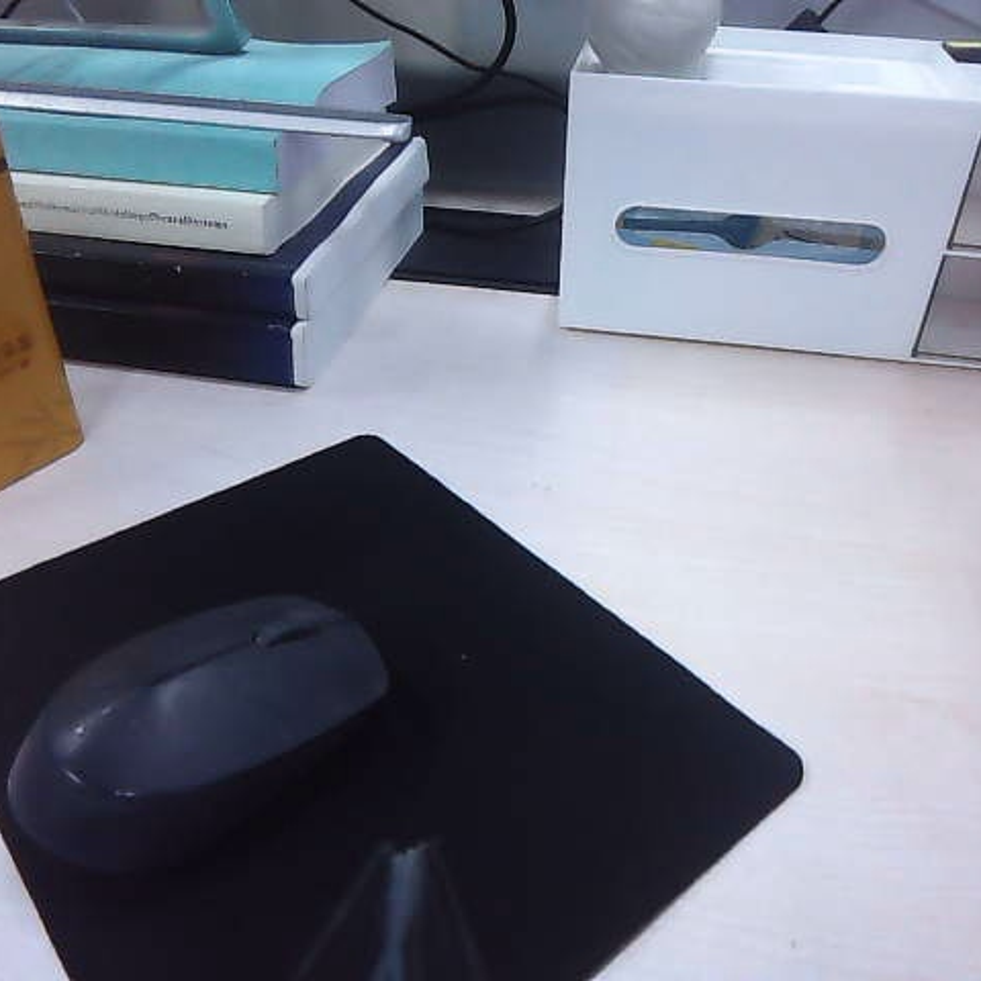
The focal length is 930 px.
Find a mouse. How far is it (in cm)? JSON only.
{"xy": [180, 730], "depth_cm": 22.6}
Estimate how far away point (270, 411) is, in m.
0.410
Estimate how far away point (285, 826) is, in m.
0.242
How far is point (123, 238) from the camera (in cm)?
43.6
